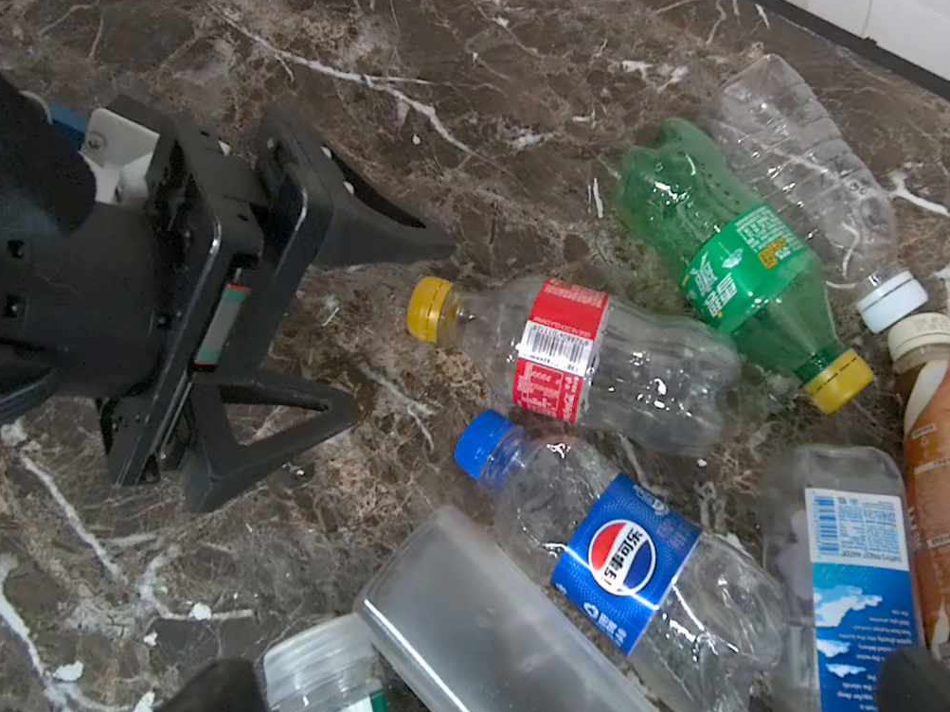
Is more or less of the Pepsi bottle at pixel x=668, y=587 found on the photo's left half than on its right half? less
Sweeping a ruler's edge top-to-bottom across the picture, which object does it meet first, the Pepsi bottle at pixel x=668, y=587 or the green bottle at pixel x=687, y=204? the green bottle
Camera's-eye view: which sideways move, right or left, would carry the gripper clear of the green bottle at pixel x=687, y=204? left
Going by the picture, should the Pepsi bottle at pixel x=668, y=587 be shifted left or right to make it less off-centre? left
